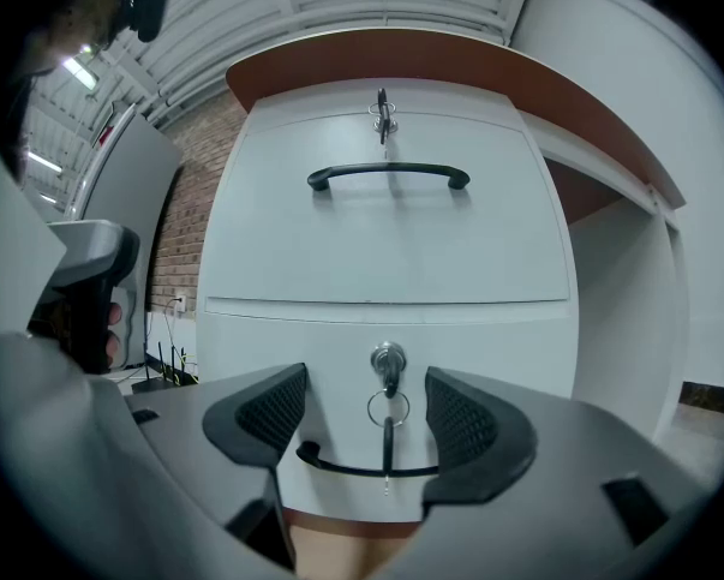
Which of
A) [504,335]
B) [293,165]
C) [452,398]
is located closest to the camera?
[452,398]

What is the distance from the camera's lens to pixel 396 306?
0.113m

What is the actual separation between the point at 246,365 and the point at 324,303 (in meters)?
0.080

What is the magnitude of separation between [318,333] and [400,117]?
0.647 ft

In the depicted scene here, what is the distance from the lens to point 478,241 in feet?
0.357

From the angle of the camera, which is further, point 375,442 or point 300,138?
point 300,138

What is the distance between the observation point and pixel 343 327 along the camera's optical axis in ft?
0.379

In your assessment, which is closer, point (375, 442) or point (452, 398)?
point (452, 398)

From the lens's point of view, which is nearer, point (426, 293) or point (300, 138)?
point (426, 293)

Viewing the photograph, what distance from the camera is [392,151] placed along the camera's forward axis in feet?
0.396

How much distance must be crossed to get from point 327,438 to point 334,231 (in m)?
0.148

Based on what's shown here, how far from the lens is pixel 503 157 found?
111 mm

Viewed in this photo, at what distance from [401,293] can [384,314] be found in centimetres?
1.7

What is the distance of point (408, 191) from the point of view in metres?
0.116

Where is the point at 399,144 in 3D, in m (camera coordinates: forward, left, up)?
(0.121, -0.030, 0.118)

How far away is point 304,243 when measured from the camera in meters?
0.121

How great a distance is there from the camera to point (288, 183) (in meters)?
0.127

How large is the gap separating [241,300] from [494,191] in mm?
212

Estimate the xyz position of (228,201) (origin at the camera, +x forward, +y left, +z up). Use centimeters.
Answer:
(13.3, 12.3, 8.0)

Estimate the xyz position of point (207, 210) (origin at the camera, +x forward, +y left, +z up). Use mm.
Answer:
(795, 890, 442)

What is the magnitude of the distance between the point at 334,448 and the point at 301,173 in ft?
0.698

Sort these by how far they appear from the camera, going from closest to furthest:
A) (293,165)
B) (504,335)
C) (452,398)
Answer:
(452,398) < (504,335) < (293,165)

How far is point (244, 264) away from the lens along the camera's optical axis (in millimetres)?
125
